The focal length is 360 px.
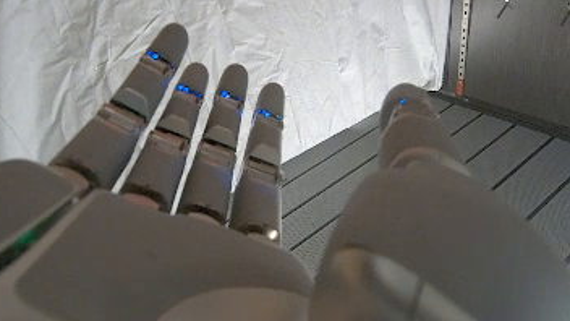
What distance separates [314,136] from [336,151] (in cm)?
126.7

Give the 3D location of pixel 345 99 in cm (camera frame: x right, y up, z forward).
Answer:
(19.8, 19.2, 121.0)

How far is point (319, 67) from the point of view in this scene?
1.092m

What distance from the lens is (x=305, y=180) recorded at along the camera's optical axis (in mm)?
2268

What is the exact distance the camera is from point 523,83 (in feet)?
7.403

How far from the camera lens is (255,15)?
2.970 feet

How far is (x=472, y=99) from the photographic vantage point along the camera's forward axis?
261.1 cm

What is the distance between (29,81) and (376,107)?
1.055m

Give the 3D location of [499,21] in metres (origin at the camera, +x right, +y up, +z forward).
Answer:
(1.259, 0.767, 2.192)

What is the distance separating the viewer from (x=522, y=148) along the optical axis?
2182mm

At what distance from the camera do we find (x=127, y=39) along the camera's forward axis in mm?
756

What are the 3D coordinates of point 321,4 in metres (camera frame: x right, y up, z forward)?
(0.101, 0.415, 1.007)

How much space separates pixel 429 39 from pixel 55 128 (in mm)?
1233

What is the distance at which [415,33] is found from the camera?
1.271 metres

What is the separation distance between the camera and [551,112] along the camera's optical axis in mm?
2208

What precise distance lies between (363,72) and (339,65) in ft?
0.368
